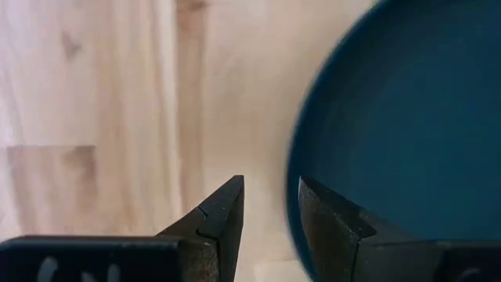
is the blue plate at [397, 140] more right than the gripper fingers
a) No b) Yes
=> b
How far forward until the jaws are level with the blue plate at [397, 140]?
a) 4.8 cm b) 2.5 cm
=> a
